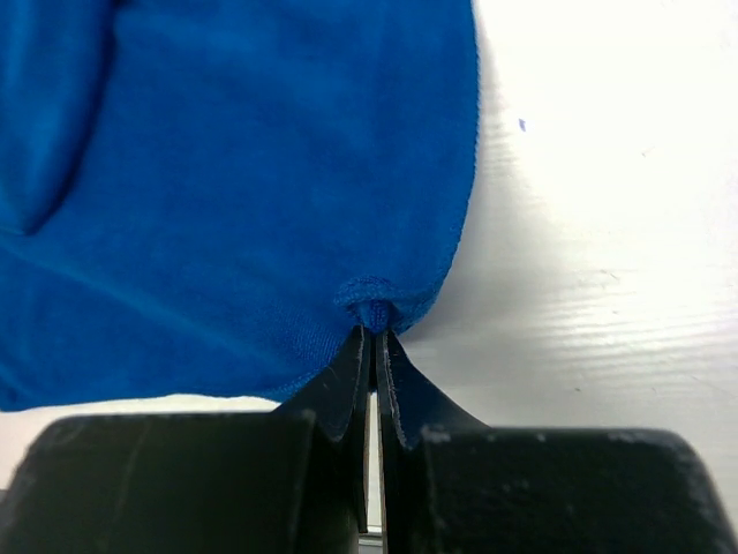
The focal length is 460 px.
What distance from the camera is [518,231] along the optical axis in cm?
17.0

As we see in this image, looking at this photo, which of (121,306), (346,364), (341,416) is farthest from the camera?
(121,306)

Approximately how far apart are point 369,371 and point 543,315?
85 millimetres

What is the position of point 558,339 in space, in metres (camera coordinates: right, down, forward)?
(0.068, 0.021, 0.170)

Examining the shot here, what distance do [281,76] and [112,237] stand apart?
112 millimetres

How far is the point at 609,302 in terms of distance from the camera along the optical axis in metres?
0.163

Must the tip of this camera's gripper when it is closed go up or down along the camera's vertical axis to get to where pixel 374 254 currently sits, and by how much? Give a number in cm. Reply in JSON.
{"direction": "up", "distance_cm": 2.9}

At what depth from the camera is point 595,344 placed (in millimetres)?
166

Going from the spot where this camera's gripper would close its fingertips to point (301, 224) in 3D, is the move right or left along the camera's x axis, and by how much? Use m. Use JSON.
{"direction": "left", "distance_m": 0.030}

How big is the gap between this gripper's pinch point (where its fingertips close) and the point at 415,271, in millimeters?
33

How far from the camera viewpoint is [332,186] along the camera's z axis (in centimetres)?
18.0

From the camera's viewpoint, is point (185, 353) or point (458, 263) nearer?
point (458, 263)

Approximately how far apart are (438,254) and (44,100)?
19.6 centimetres

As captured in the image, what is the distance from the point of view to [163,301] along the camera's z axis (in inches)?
8.11

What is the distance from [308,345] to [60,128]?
6.19 inches

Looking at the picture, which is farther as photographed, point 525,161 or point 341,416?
point 525,161

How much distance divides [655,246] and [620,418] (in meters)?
0.064

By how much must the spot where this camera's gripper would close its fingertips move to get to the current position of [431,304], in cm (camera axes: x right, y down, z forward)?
(2.2, -1.0, 3.0)

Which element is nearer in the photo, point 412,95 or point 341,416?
point 341,416

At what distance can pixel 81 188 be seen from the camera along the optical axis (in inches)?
8.65

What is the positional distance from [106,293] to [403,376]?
18.6cm

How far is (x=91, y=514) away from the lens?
0.030 m

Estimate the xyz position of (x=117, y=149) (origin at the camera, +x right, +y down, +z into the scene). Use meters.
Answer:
(-0.123, -0.063, 0.211)

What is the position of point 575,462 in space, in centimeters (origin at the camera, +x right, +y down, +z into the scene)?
(1.4, 1.3, 3.2)

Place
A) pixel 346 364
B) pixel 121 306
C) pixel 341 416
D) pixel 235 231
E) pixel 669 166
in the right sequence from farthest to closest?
1. pixel 121 306
2. pixel 235 231
3. pixel 669 166
4. pixel 346 364
5. pixel 341 416

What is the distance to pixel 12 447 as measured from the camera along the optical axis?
0.888ft

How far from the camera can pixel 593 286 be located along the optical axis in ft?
0.539
